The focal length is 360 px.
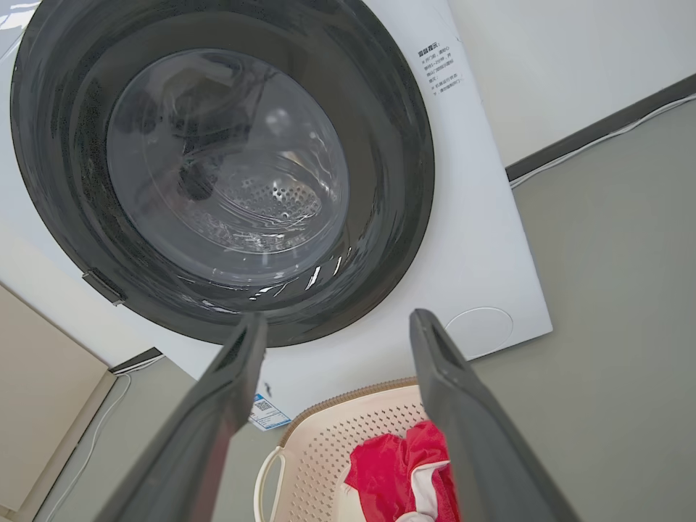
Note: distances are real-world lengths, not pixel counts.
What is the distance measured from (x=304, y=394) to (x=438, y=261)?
0.373 m

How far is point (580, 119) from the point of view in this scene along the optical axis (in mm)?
798

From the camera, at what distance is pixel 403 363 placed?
62.0 centimetres

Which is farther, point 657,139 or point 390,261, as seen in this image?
point 657,139

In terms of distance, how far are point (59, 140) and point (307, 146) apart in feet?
0.932

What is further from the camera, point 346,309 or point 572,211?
point 572,211

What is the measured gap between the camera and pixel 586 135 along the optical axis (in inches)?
32.55

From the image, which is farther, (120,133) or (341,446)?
(341,446)

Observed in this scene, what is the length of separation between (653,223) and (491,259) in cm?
36.5

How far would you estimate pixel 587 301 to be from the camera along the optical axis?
1.951ft

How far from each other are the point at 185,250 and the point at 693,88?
42.49 inches

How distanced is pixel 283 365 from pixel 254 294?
165 mm

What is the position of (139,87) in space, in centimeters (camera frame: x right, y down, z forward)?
(-22.7, -18.9, 37.1)

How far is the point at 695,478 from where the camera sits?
37.9 centimetres

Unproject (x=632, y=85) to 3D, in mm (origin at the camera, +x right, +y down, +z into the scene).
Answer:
(606, -373, 757)

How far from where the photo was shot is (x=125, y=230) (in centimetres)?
47.0

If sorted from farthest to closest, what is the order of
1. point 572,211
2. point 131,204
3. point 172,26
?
point 572,211 → point 131,204 → point 172,26

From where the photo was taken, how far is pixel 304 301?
1.708 feet

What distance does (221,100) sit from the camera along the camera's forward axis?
0.394 metres

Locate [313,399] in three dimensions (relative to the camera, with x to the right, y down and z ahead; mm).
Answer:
(-66, 266, 678)

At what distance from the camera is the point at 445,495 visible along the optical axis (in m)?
0.396

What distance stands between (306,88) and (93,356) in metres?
1.505

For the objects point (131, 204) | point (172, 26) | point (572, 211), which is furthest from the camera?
point (572, 211)
